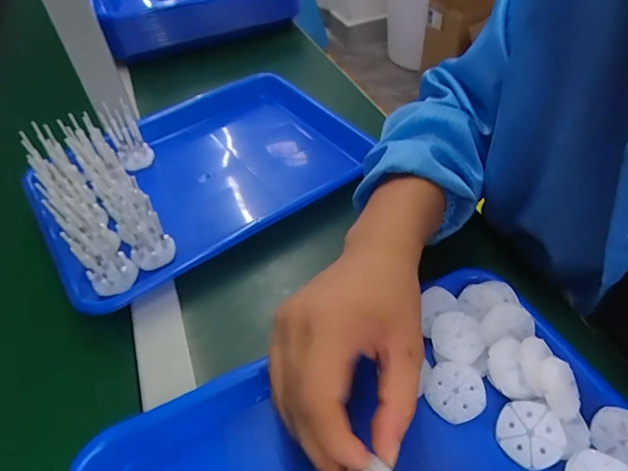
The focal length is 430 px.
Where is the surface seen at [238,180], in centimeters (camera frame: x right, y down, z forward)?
(-8.2, -5.9, 46.6)

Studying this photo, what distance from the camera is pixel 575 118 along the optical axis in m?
0.269

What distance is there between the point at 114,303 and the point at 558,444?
329 mm

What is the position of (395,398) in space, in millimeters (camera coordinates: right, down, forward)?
(45, 89, 234)

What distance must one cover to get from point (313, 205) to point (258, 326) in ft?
0.457

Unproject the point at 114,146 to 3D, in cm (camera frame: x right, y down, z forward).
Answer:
(-22.2, -9.9, 47.7)

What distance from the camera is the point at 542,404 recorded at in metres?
0.273

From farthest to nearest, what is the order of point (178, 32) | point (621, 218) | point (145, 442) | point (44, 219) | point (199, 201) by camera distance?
1. point (178, 32)
2. point (199, 201)
3. point (44, 219)
4. point (145, 442)
5. point (621, 218)

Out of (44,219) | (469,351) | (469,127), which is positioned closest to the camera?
(469,351)

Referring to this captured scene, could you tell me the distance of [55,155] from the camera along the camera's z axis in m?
0.440

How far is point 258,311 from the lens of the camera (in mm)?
362

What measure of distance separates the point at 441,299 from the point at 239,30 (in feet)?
1.920

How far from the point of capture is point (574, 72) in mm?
260

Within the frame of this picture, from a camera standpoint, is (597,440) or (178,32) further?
(178,32)

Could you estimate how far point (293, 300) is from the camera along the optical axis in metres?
0.256

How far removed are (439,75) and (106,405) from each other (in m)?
0.697

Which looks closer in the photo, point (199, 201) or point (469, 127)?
point (469, 127)

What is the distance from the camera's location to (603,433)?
26.7 centimetres

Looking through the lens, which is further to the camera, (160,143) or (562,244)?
(160,143)

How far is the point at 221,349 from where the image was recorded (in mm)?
340

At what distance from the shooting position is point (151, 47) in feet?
2.210

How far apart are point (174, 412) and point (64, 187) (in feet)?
0.876

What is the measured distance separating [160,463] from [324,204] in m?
0.265
